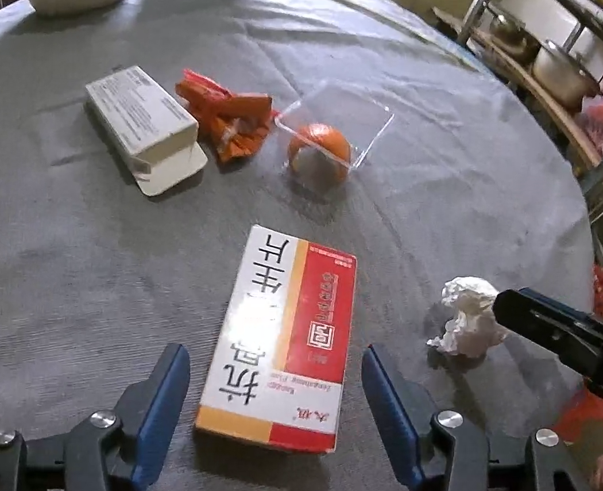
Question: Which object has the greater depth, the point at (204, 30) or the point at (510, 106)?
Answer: point at (510, 106)

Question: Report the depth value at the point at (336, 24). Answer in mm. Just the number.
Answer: 414

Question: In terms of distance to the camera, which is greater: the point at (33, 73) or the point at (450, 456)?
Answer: point at (33, 73)

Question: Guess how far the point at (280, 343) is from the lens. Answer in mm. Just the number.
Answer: 118

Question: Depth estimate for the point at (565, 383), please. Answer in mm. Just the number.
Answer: 204

